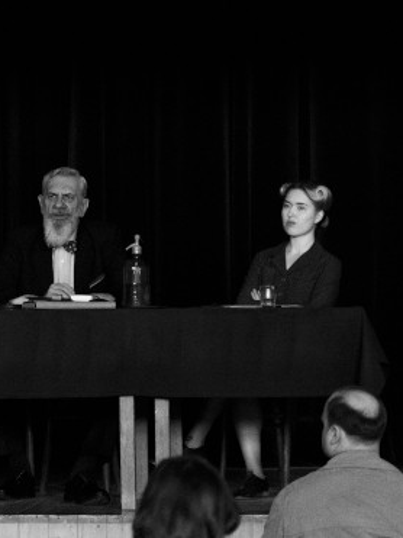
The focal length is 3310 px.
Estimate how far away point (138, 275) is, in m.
12.660
